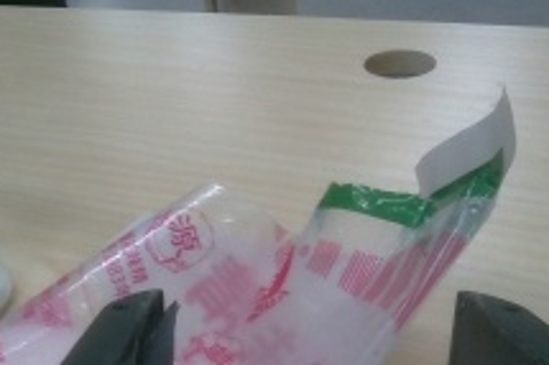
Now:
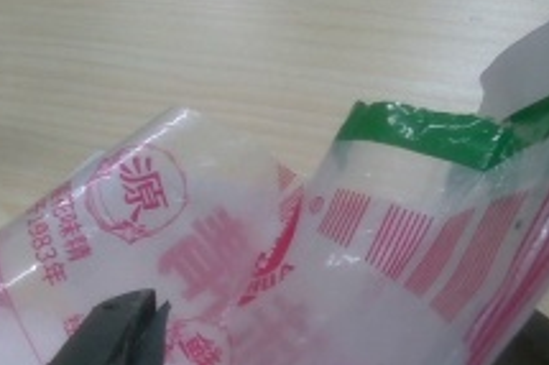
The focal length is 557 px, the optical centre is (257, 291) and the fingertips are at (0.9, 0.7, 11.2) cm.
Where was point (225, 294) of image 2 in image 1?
[235, 318]
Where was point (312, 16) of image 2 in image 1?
[296, 115]
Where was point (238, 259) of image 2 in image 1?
[244, 293]
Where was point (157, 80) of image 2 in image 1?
[168, 163]
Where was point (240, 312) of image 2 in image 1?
[248, 327]
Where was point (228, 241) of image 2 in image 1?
[236, 280]
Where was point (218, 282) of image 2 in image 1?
[229, 310]
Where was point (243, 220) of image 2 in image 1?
[247, 265]
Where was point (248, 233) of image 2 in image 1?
[251, 274]
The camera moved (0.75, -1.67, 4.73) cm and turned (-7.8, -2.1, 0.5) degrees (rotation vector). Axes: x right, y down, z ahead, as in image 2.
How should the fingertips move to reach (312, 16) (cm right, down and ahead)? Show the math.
In image 1: (296, 115)
Lens distortion: small, but the point shifts too little to triangulate reliably
Depth by eye ≈ 28.7 cm
Right of the camera = (x - centre x) × depth / focal length = (312 - 257) × 28.7 / 557 = 2.8 cm
Down from the camera = (y - centre y) × depth / focal length = (16 - 291) × 28.7 / 557 = -14.2 cm
From the fingertips = (right, down, depth) - fingertips = (2.8, -14.2, 28.7) - (0.9, 0.7, 11.2) = (1.9, -14.9, 17.5) cm
Between the fingers? no
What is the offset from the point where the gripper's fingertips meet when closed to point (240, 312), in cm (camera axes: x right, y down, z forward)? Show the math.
In image 1: (248, 327)
Lens distortion: small
Corrected for the turn = (248, 327) rotated by (7.8, 2.1, -0.5) degrees = (268, 251)
Disparity in y = 251 - 312 = -61 px
Pixels from centre = 251 - 291 = -40 px
Depth = (focal length × move down - pixels from centre × move ahead) / disparity = (557 × (-1.67) - (-40) × 4.73) / (-61) = (-930.19 - (-189.2)) / (-61) = -740.99 / (-61) = 12.1 cm
Right of the camera = (x - centre x) × depth / focal length = (240 - 257) × 12.1 / 557 = -0.4 cm
Down from the camera = (y - centre y) × depth / focal length = (312 - 291) × 12.1 / 557 = 0.5 cm
From the fingertips = (right, down, depth) - fingertips = (-0.4, 0.5, 12.1) - (0.9, 0.7, 11.2) = (-1.3, -0.2, 0.9) cm
Between the fingers? maybe
